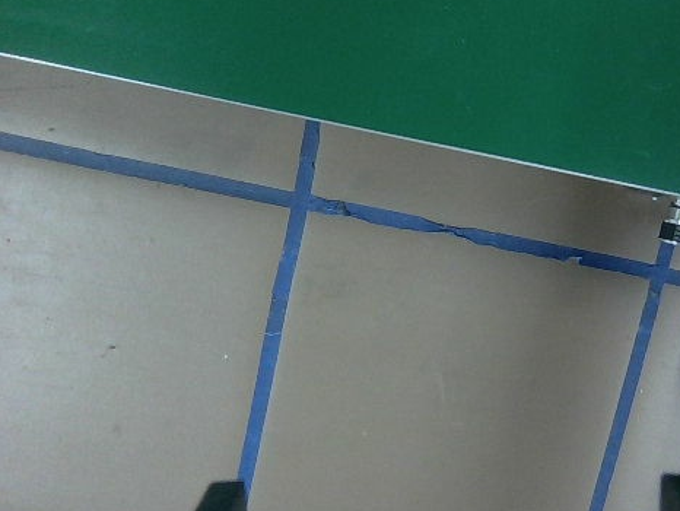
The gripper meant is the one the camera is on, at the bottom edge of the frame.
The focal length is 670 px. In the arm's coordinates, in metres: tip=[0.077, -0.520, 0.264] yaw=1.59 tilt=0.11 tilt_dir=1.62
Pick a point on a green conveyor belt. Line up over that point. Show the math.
Green conveyor belt: at (368, 15)
Spot straight below the gripper: (374, 303)
Offset right in the picture ≈ -0.005 m
Offset up in the picture ≈ 0.155 m
Picture right, in the arm's axes = (cos(yaw), sin(yaw)) = (cos(1.59), sin(1.59)) = (-0.019, 1.000)
Picture up, in the arm's axes = (-sin(yaw), cos(yaw)) = (-1.000, -0.019)
Move = offset right × picture right + offset up × picture up = -0.005 × (-0.019, 1.000) + 0.155 × (-1.000, -0.019) = (-0.155, -0.008) m
Target = tip + move = (0.077, -0.520) + (-0.155, -0.008) = (-0.078, -0.528) m
Distance to move = √((-0.155)² + (-0.008)²) = 0.155 m
Lined up already (within 0.02 m)? 0.155 ≥ 0.02, so no
